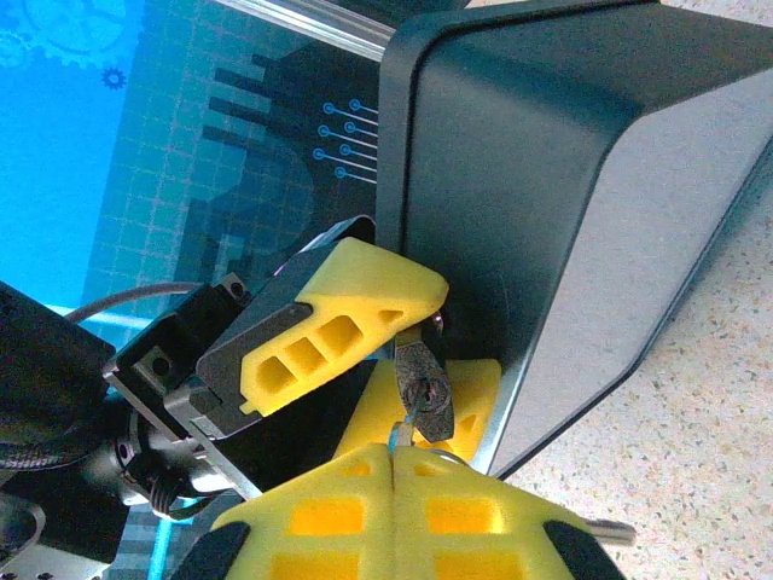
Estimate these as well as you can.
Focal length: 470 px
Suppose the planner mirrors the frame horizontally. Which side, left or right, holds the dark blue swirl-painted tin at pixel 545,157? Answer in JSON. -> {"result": "left"}
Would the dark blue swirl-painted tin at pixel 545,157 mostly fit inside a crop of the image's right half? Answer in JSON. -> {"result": "yes"}
